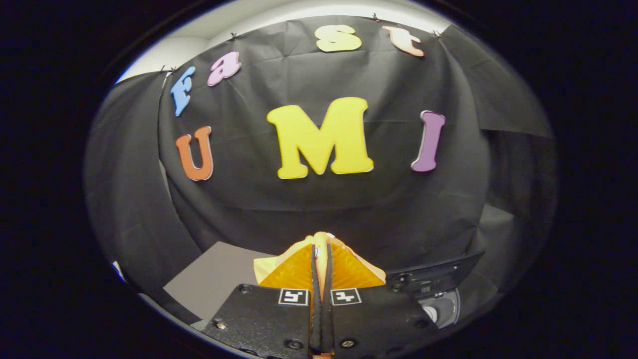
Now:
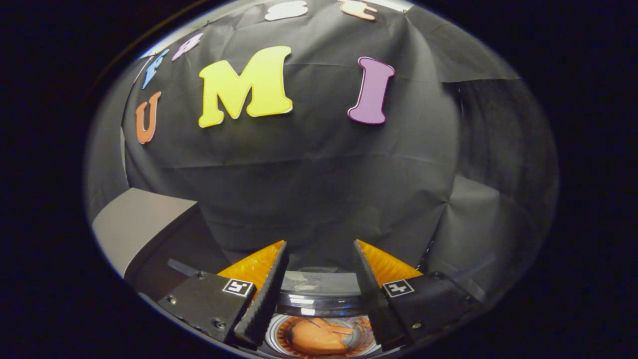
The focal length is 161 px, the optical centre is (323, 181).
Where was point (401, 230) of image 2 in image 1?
[441, 247]
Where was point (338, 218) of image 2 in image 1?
[394, 243]
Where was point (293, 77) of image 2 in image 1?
[372, 135]
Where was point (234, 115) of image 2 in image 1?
[319, 171]
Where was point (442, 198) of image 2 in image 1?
[473, 223]
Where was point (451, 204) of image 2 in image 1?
[479, 227]
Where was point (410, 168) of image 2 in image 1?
[451, 203]
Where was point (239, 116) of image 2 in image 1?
[324, 172]
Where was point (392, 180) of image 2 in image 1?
[437, 212]
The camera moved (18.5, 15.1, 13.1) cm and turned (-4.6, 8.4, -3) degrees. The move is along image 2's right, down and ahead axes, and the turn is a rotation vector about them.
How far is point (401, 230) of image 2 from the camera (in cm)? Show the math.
In image 1: (441, 247)
Lens distortion: too large to triangulate
Depth ≈ 60.1 cm
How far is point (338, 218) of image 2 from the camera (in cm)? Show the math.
In image 1: (394, 243)
Lens distortion: too large to triangulate
Depth ≈ 68.5 cm
